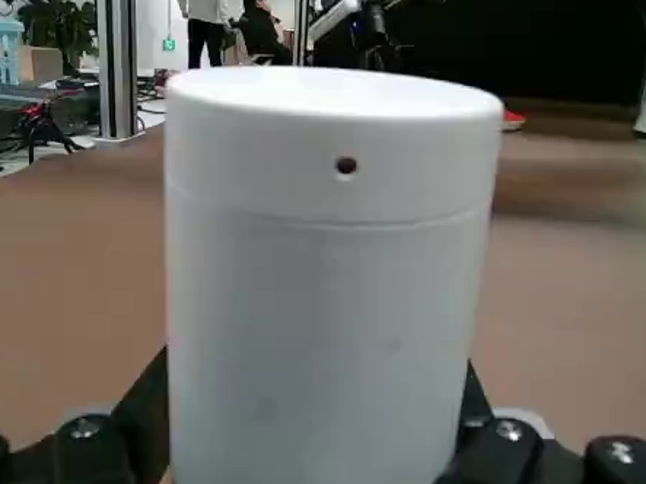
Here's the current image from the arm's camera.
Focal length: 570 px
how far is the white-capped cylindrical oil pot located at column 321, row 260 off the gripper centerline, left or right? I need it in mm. right 6
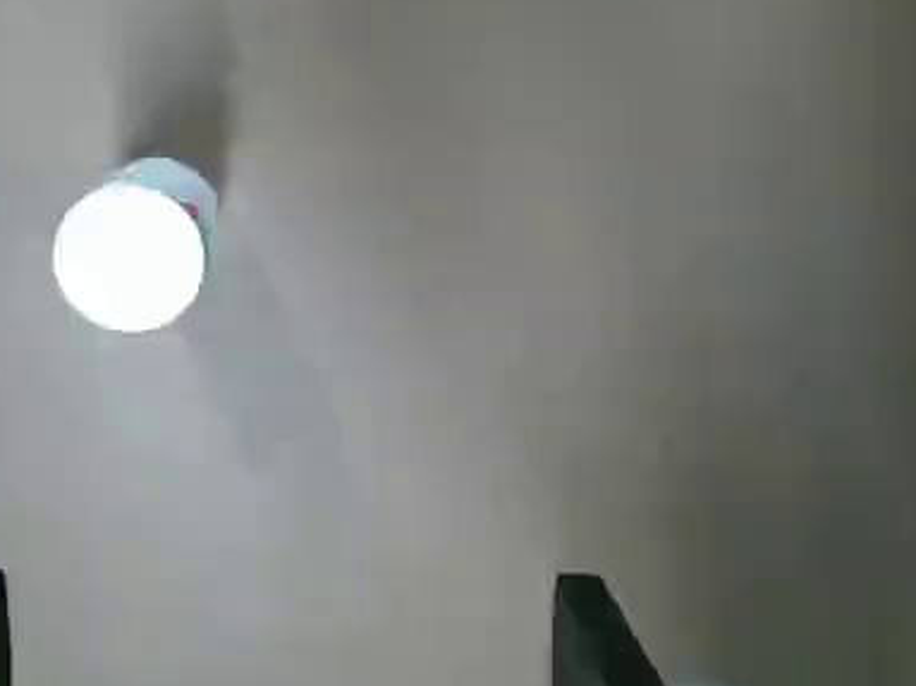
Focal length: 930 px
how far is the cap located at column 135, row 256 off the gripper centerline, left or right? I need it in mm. left 75
